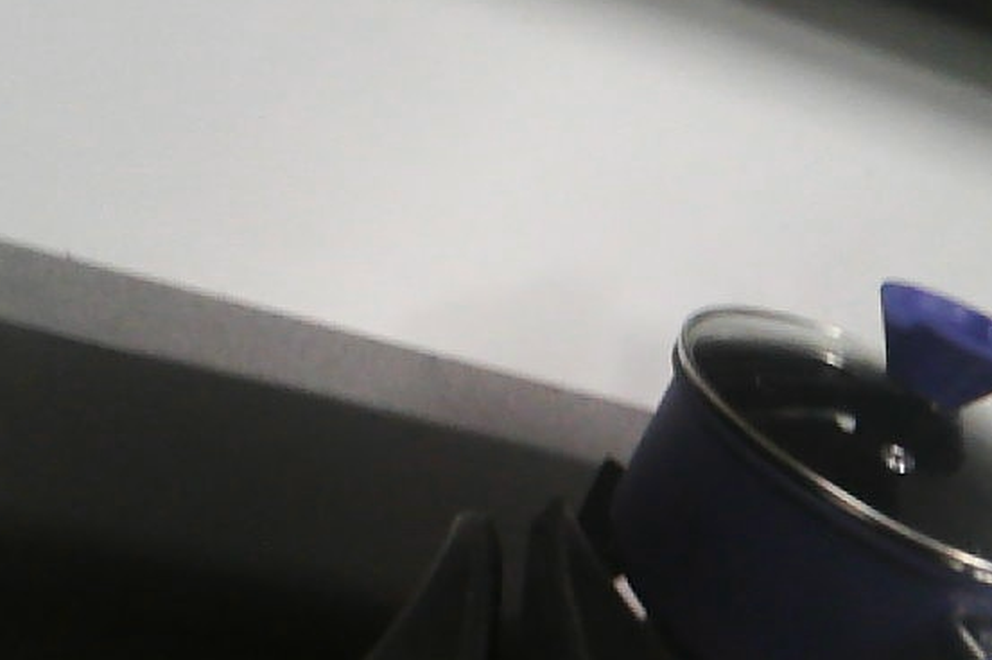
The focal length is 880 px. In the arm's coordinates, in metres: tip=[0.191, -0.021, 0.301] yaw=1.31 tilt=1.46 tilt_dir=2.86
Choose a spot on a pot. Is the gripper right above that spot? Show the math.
Pot: at (852, 542)
Going straight down, the gripper lands: below the image
Offset right in the image ~ 0.110 m
Offset up in the image ~ 0.098 m
Image right, in the arm's axes = (cos(yaw), sin(yaw)) = (cos(1.31), sin(1.31)) = (0.258, 0.966)
Image up, in the arm's axes = (-sin(yaw), cos(yaw)) = (-0.966, 0.258)
Move = offset right * image right + offset up * image up = 0.110 * (0.258, 0.966) + 0.098 * (-0.966, 0.258) = (-0.066, 0.132) m
Goal = tip + move = (0.191, -0.021) + (-0.066, 0.132) = (0.125, 0.111) m
Distance to move = sqrt((-0.066)**2 + 0.132**2) = 0.148 m
Lined up (within 0.02 m)? 0.148 >= 0.02, so no
